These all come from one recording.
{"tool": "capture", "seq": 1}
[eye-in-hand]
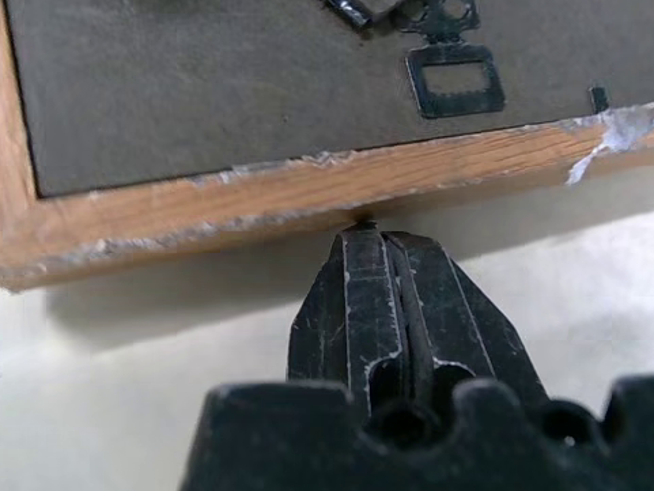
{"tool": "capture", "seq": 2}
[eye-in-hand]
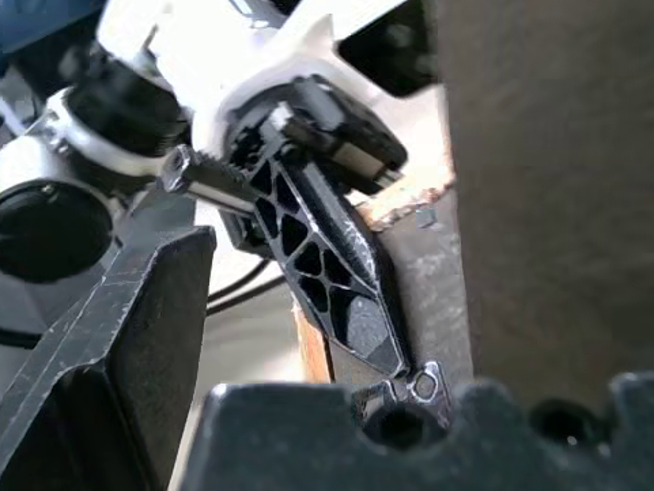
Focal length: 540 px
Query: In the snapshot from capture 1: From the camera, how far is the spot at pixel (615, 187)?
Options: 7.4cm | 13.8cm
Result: 13.8cm
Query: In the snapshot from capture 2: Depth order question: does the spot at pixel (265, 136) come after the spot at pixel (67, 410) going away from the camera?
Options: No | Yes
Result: Yes
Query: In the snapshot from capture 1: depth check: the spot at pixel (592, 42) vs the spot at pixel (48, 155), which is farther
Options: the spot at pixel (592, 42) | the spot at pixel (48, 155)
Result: the spot at pixel (592, 42)
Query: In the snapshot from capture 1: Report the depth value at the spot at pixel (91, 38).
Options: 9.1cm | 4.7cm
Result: 9.1cm
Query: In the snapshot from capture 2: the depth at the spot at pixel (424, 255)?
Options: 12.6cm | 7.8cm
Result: 12.6cm
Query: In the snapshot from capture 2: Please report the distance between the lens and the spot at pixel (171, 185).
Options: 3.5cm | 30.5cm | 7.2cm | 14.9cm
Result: 14.9cm
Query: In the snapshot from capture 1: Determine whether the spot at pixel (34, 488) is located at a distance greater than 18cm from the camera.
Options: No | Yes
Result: No
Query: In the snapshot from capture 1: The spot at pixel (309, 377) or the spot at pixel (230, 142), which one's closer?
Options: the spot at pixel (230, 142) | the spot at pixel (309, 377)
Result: the spot at pixel (309, 377)
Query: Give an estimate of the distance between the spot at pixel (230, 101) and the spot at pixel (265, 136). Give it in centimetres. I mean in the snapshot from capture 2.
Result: 2.6cm.
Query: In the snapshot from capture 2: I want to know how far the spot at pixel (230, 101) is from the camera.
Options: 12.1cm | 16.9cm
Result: 16.9cm
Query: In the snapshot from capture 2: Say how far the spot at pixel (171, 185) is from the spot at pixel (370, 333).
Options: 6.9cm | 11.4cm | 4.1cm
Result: 6.9cm
